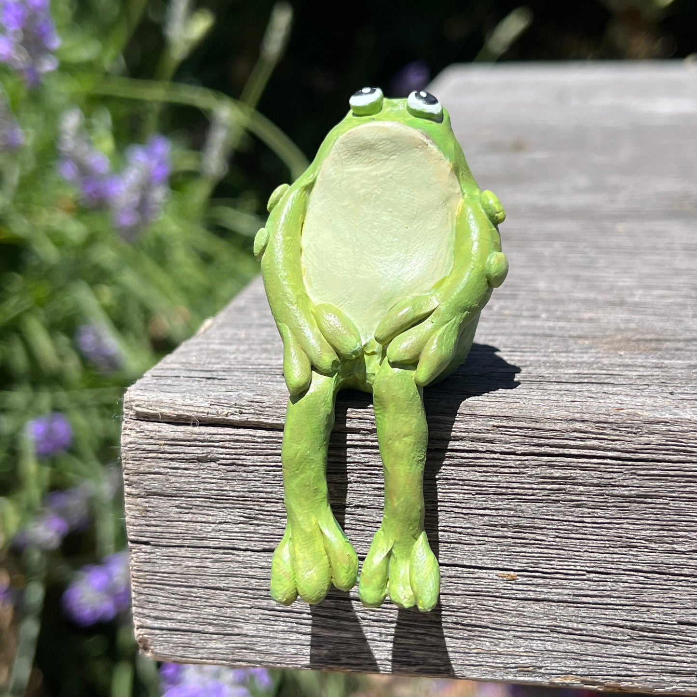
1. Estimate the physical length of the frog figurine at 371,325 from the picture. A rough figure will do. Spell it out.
seven centimetres
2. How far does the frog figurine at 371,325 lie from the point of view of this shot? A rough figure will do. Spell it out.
eighteen centimetres
